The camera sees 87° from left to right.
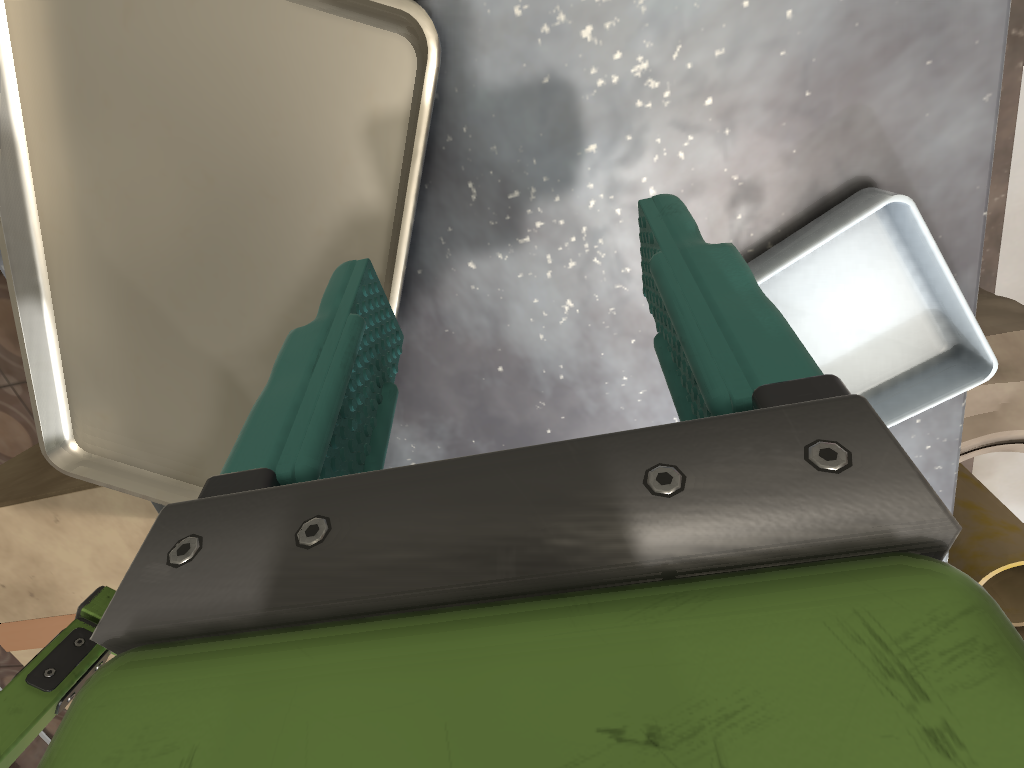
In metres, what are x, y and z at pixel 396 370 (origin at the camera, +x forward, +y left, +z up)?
(0.149, 0.032, 0.004)

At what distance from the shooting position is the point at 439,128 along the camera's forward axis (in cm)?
30.2

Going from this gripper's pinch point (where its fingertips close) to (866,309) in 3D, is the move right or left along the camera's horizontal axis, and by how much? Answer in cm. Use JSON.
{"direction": "right", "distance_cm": 20.5}

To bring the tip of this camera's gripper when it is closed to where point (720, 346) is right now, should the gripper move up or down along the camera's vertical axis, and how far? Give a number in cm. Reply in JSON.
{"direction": "down", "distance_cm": 2.4}

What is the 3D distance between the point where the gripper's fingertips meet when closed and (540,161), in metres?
0.179

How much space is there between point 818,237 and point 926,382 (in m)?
0.118

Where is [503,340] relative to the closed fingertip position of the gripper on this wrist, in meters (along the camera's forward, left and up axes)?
(0.203, 0.005, -0.002)

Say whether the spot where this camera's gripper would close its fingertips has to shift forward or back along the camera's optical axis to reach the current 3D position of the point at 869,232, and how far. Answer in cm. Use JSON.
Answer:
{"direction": "forward", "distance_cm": 14.1}

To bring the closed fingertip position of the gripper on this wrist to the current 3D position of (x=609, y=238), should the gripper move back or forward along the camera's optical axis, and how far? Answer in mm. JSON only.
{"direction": "forward", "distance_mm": 165}

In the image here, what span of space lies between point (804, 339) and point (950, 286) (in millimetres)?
73

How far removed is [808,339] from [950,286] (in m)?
0.071

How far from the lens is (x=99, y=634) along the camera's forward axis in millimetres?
63

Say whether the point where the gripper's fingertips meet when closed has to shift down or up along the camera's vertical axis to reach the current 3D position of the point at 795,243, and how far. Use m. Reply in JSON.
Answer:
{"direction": "up", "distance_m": 0.043}

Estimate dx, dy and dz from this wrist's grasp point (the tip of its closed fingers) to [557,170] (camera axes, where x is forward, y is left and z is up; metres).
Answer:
(0.152, -0.026, 0.090)

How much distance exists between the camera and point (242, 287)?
14.25 inches

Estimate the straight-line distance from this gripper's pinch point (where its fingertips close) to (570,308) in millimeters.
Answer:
192

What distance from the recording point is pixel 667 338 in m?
0.124

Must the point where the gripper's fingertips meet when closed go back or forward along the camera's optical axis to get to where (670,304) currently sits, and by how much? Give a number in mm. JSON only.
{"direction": "back", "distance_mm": 46}

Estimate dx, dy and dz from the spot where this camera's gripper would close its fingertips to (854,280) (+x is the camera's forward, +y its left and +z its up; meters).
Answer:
(0.153, -0.194, 0.028)

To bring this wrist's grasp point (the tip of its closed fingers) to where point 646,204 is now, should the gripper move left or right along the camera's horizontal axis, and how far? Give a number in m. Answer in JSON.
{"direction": "right", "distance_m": 0.034}
